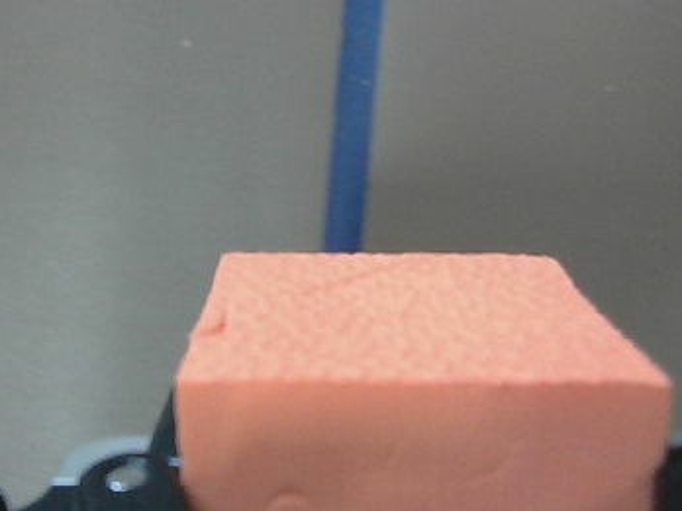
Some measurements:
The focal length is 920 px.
Please tell me the depth of the point at <443, 318> as seen from the camera. In centimetres, please. Answer: about 12.9 cm
If you measured straight from the point at <2, 431> to the point at <443, 318> with a ruler, what would you get (centimetres)? Answer: about 16.2 cm
i need the depth for the point at <516, 181>
In centimetres, please. Answer: about 22.5 cm
Report the point-to-point distance between the point at <508, 457> and the point at <49, 110>. In centimetres, please. Answer: about 16.7 cm
I need to know: is the point at <95, 455> over 10 cm from the camera? Answer: yes
